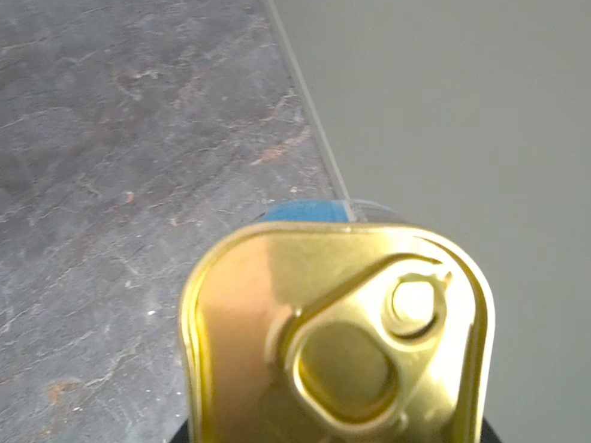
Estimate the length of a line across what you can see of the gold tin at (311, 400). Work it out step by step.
True span ≈ 5.3 cm
Edges: (190, 400), (483, 400)
Span in the image = 483 - 190 = 293 px
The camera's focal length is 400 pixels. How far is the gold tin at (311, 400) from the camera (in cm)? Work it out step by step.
Depth = focal length · true span / span in the image = 400 · 5.3 / 293 = 7.2 cm
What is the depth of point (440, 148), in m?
0.261
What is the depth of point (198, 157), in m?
0.360
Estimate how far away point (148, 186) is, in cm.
33.9
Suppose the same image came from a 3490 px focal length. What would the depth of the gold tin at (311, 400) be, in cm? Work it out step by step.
Depth = focal length · true span / span in the image = 3490 · 5.3 / 293 = 63.1 cm
